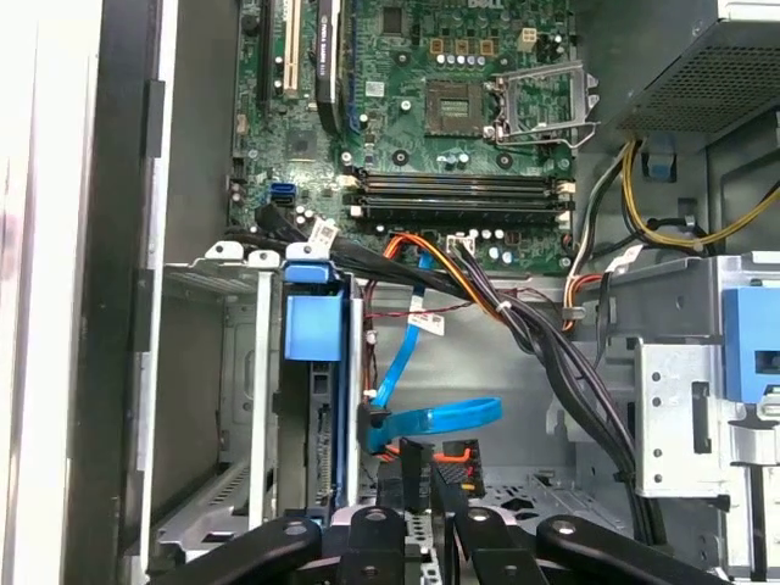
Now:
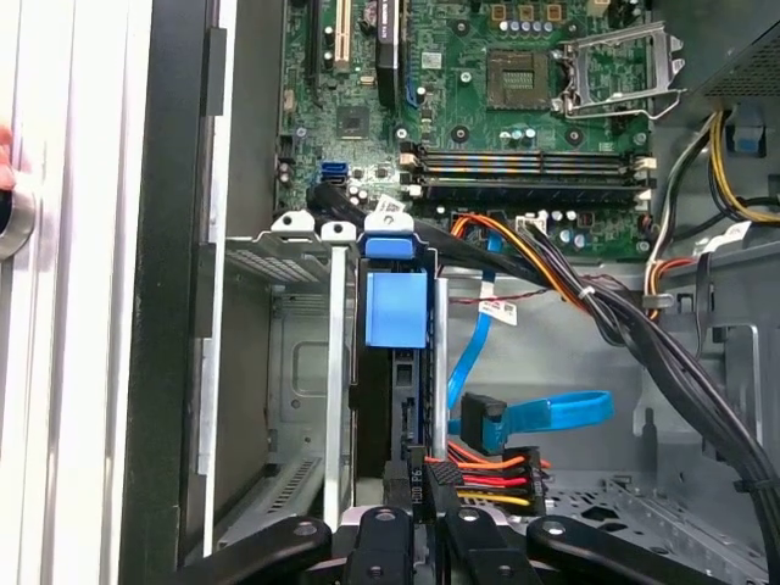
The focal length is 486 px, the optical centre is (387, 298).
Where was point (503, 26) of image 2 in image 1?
[440, 58]
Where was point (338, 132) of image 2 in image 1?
[287, 154]
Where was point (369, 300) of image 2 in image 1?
[289, 319]
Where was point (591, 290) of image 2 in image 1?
[507, 304]
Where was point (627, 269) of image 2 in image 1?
[552, 283]
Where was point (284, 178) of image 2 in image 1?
[236, 197]
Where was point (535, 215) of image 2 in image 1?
[465, 234]
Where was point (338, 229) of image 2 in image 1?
[263, 257]
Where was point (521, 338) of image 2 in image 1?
[454, 345]
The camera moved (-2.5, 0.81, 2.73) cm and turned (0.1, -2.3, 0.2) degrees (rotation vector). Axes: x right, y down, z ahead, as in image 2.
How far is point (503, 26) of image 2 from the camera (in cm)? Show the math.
In image 1: (440, 58)
Lens distortion: small
Corrected for the turn = (440, 58) rotated by (-0.1, 2.3, -0.2) degrees = (459, 58)
Parallax in x = 459 - 503 = -44 px
Pixels from centre = 459 - 387 = 72 px
Depth = (focal length * move right - pixels from centre * move ahead) / parallax = (486 * (-2.5) - 72 * 2.73) / (-44) = (-1215 - 196.56) / (-44) = -1411.56 / (-44) = 32.1 cm
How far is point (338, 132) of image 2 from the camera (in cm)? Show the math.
In image 1: (287, 154)
Lens distortion: small
Corrected for the turn = (287, 154) rotated by (-0.1, 2.3, -0.2) degrees = (307, 156)
Parallax in x = 307 - 338 = -31 px
Pixels from centre = 307 - 387 = -80 px
Depth = (focal length * move right - pixels from centre * move ahead) / parallax = (486 * (-2.5) - (-80) * 2.73) / (-31) = (-1215 - (-218.4)) / (-31) = -996.6 / (-31) = 32.1 cm
